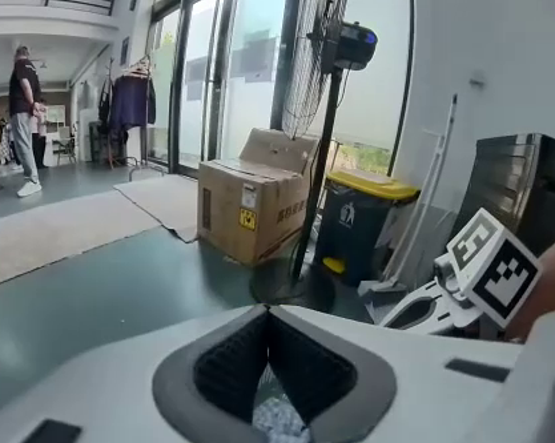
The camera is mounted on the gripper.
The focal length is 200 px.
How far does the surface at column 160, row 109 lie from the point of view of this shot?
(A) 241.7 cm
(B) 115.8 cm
A

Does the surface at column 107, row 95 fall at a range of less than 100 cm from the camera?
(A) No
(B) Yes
A

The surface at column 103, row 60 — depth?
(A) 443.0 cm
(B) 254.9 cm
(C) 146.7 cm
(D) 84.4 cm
B

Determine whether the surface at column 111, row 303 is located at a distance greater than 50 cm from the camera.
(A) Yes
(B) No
A

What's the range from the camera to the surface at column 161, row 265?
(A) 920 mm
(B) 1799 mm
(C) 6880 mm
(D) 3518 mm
A

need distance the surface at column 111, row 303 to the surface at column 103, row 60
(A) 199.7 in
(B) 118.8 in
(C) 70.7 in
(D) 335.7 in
A

